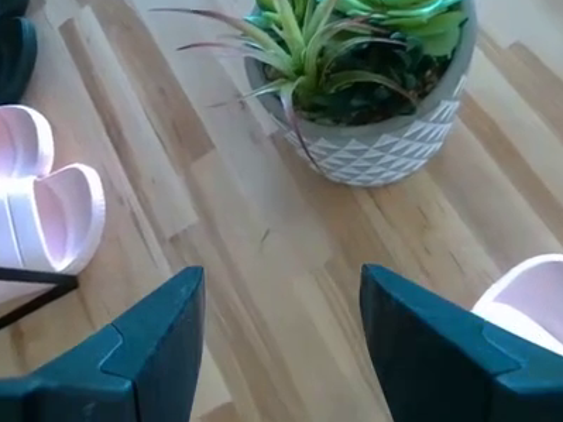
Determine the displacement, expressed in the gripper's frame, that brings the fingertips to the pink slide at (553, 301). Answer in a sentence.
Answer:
The gripper should go 189 mm right, 106 mm down and 157 mm forward.
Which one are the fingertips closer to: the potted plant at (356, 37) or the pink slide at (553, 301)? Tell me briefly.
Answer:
Should be the potted plant.
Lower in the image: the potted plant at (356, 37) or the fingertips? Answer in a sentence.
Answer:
The fingertips are lower in the image.
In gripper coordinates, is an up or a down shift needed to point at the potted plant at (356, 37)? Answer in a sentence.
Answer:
It's up.
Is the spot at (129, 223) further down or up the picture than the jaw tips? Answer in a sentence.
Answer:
The spot at (129, 223) is further up in the picture.
